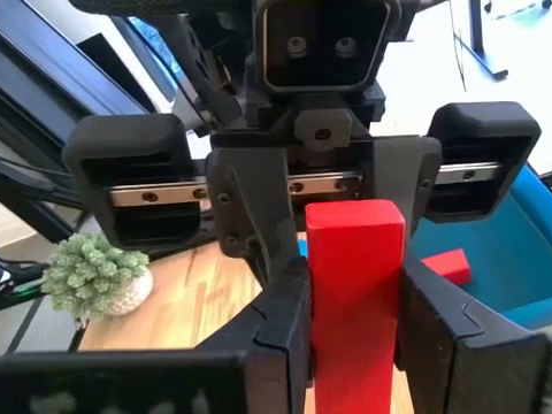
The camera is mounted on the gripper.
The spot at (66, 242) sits 0.59 m from the camera.
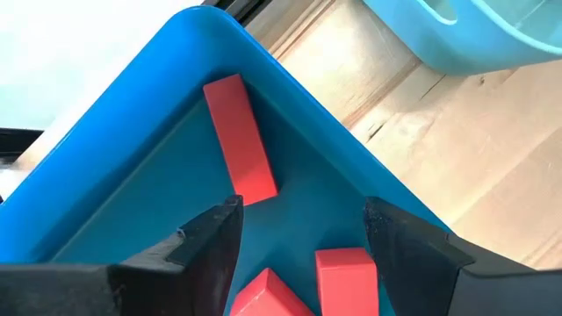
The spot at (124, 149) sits 0.16 m from the camera.
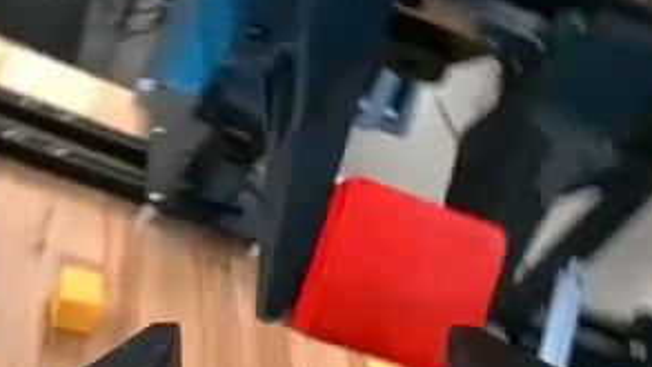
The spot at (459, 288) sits 0.13 m from the camera.
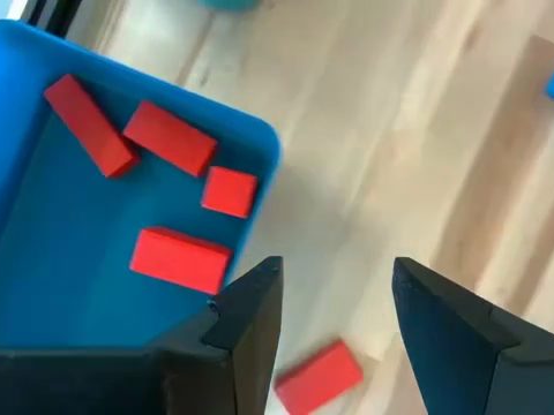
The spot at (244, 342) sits 0.06 m from the camera.
